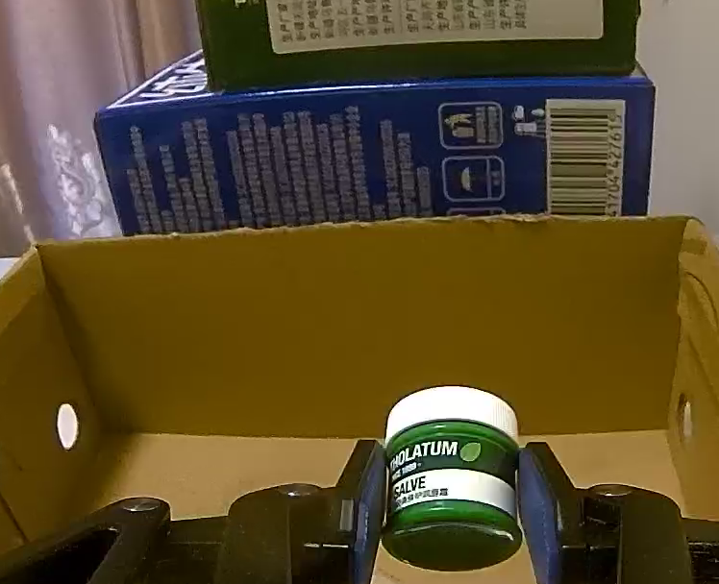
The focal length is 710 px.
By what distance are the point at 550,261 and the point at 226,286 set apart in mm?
156

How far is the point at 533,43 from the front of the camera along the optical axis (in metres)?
0.30

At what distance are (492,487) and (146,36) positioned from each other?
4.473ft

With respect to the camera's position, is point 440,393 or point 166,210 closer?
point 440,393

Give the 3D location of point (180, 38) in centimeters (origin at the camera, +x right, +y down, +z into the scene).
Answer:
(-35.6, -48.4, 130.6)

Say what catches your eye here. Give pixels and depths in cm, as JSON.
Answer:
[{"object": "open cardboard box", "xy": [359, 315], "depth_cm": 34.9}, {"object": "small green salve jar", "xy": [452, 478], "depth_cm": 12.2}, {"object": "blue carton", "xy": [378, 161], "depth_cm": 33.9}]

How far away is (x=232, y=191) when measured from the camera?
1.189ft

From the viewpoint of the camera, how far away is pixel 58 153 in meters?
1.52

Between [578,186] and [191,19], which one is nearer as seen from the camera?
[578,186]

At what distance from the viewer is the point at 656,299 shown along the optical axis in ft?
1.05

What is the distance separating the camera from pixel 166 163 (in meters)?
0.36

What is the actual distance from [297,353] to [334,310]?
35 mm

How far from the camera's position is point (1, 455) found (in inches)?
12.34

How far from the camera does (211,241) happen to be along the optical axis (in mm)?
340

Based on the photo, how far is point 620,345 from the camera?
0.34m

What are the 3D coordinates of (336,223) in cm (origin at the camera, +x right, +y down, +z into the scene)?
(-1.0, -3.1, 32.8)

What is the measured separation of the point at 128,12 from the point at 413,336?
4.027 feet

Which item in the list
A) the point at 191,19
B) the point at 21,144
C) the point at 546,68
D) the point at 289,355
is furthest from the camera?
the point at 21,144
